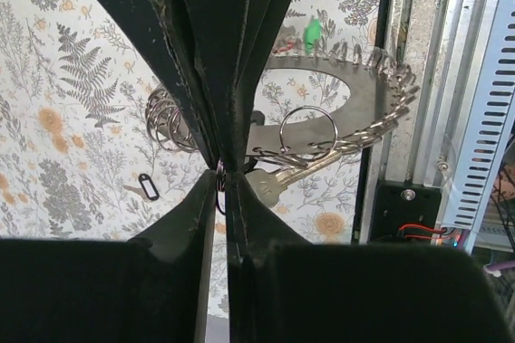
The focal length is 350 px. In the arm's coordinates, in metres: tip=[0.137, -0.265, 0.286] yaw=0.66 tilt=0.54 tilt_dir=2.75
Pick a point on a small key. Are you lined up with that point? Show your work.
Small key: at (262, 179)
Spot straight below the gripper: (293, 51)
Gap right in the picture ≈ 0.017 m (measured in the arm's xy plane; from this camera angle, the point appears left of the landing spot)
Gap up in the picture ≈ -0.004 m
Picture right, in the arm's axes = (cos(yaw), sin(yaw)) = (cos(0.66), sin(0.66)) = (0.790, 0.613)
Picture up, in the arm's axes = (-sin(yaw), cos(yaw)) = (-0.613, 0.790)
Move = gap right × picture right + gap up × picture up = 0.017 × (0.790, 0.613) + (-0.004) × (-0.613, 0.790) = (0.016, 0.007) m
Goal = tip + move = (0.137, -0.265) + (0.016, 0.007) = (0.153, -0.258) m
Distance to move = √(0.016² + 0.007²) = 0.017 m
Lined up (within 0.02 m)? 0.017 < 0.02, so yes
